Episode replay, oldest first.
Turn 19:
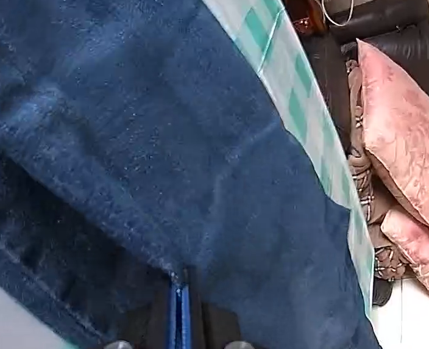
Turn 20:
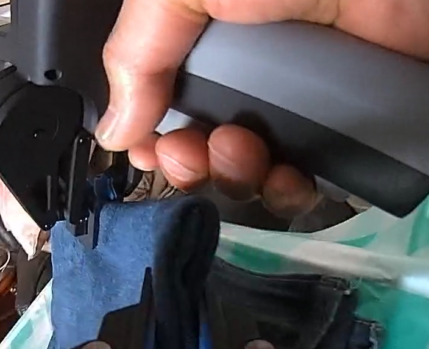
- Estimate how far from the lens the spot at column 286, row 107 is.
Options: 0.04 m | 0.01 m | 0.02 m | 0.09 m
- 0.09 m
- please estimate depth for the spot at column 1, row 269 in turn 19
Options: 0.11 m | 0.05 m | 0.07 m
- 0.11 m
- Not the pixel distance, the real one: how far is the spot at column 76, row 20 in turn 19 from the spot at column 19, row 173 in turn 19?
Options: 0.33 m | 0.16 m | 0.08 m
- 0.08 m
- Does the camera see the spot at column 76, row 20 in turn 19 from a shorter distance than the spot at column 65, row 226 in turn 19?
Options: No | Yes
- No
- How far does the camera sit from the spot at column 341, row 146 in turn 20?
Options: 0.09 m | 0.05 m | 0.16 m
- 0.09 m
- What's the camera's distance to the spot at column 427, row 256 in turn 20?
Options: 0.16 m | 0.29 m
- 0.16 m
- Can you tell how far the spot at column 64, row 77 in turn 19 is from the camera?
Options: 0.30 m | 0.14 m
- 0.14 m
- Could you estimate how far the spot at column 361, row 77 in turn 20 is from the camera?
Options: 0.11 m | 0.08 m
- 0.08 m
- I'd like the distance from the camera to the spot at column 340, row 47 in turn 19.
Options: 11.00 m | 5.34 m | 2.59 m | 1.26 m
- 1.26 m
